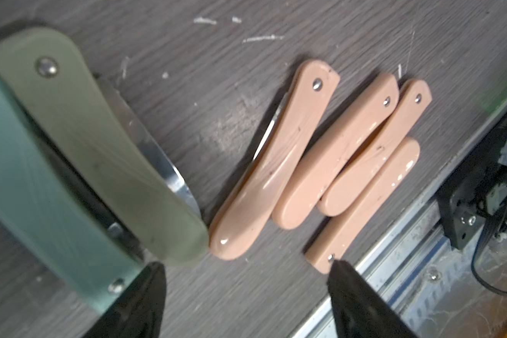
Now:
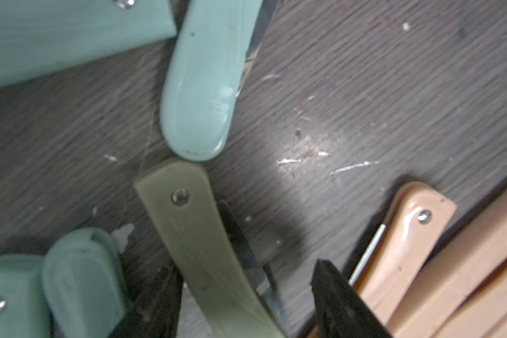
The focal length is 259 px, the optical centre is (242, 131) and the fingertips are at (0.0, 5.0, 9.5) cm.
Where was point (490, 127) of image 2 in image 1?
[364, 24]
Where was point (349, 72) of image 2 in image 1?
out of view
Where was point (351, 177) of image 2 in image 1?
[261, 48]
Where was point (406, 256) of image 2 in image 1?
[304, 118]
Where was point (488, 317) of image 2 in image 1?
[363, 178]
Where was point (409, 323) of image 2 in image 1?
[305, 182]
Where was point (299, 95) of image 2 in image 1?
out of view
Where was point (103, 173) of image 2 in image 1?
out of view
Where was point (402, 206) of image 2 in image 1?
[300, 76]
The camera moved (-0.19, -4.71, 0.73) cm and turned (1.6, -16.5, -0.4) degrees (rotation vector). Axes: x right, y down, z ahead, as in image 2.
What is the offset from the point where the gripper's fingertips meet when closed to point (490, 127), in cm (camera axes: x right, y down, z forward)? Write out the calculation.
Match in image 1: (364, 24)
Lens distortion: small, but non-square pixels can throw off triangulation
Depth by eye: about 10.6 cm
Right of the camera = (x - centre x) * depth / focal length = (490 - 242) * 10.6 / 259 = 10.1 cm
Down from the camera = (y - centre y) * depth / focal length = (127 - 131) * 10.6 / 259 = -0.2 cm
From the fingertips = (right, down, depth) - fingertips = (10.1, -0.2, 10.6) - (0.0, 5.0, 9.5) = (10.1, -5.2, 1.1) cm
If I closed now, would that point be between the fingertips? no
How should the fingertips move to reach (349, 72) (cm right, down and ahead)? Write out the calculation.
Match in image 1: out of view, so can't triangulate
Depth by eye: about 9.1 cm
Right of the camera: about 3.8 cm
Down from the camera: about -1.9 cm
From the fingertips = (right, down, depth) - fingertips = (3.8, -1.9, 9.1) - (0.0, 5.0, 9.5) = (3.8, -6.9, -0.4) cm
If I closed now, would that point be between the fingertips? no
